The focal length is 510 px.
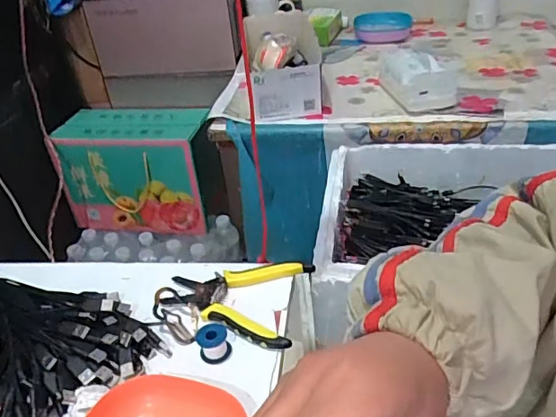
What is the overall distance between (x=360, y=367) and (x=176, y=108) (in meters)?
1.02

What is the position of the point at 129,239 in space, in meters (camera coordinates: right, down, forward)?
(-0.331, 0.069, 1.131)

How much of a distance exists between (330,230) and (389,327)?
402 millimetres

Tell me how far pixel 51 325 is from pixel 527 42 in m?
1.08

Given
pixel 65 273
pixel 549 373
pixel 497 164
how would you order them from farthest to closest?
pixel 497 164 > pixel 65 273 > pixel 549 373

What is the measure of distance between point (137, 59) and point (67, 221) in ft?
1.27

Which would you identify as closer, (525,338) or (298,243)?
(525,338)

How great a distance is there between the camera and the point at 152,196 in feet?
3.57

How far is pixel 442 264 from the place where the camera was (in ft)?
0.93

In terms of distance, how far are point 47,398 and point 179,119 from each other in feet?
2.43

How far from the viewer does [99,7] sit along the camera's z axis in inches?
40.37

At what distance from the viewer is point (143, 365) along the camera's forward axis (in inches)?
19.10

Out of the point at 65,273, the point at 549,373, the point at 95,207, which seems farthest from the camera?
the point at 95,207

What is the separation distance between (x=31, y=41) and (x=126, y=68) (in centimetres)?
18.8

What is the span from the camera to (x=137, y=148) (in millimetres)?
1031

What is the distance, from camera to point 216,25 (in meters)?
1.03

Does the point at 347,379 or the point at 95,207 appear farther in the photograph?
the point at 95,207

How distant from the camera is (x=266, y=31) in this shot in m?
0.97

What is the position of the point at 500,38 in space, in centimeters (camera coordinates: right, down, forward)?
(49.8, -38.1, 113.3)

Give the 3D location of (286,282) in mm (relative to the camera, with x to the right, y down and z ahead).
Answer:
(10, 82, 563)

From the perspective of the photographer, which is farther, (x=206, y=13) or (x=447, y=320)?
(x=206, y=13)

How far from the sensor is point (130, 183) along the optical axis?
1077 mm

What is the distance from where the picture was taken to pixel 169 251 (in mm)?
1083
